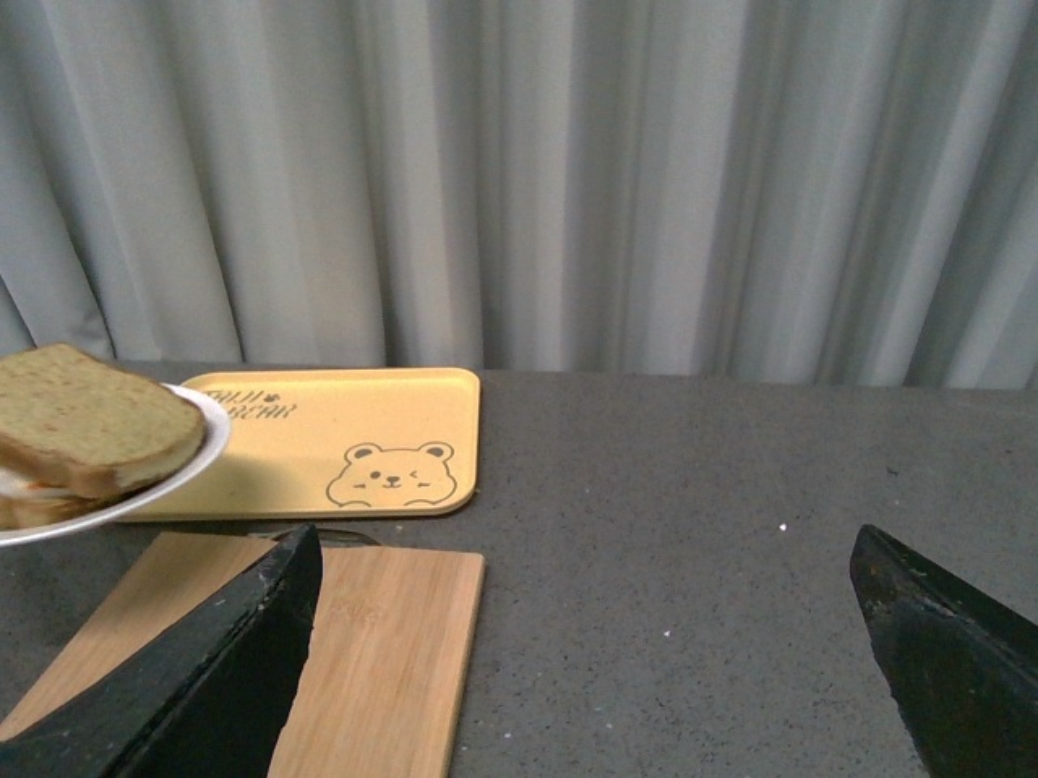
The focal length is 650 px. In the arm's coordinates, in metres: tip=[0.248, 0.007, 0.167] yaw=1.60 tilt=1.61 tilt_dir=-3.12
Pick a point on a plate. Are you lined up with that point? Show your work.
Plate: pixel (205, 446)
Where the gripper would land if lowered straight down: below the picture
Error right in the picture ≈ -0.224 m
Error up in the picture ≈ 0.287 m
Picture right, in the arm's axes = (cos(yaw), sin(yaw)) = (cos(1.60), sin(1.60)) = (-0.029, 1.000)
Picture up, in the arm's axes = (-sin(yaw), cos(yaw)) = (-1.000, -0.029)
Move = error right * picture right + error up * picture up = -0.224 * (-0.029, 1.000) + 0.287 * (-1.000, -0.029) = (-0.281, -0.232) m
New position = tip + move = (0.248, 0.007) + (-0.281, -0.232) = (-0.033, -0.225) m
Distance to move = sqrt((-0.281)^2 + (-0.232)^2) = 0.364 m
Lined up (within 0.02 m)? 0.364 >= 0.02, so no
